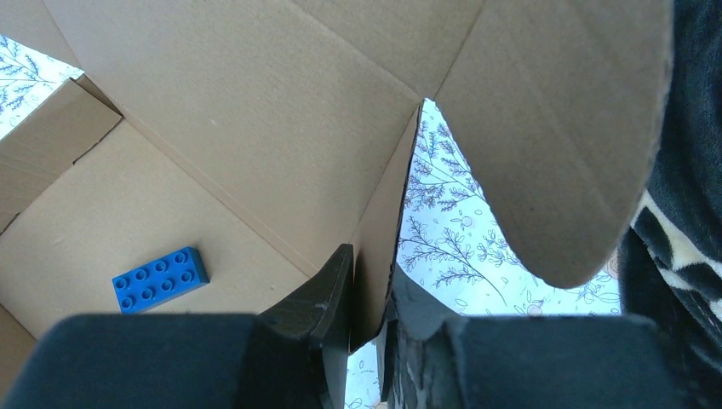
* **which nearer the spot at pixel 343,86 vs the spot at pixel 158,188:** The spot at pixel 343,86.
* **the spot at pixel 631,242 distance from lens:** 31.7cm.
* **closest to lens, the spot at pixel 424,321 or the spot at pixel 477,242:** The spot at pixel 424,321.
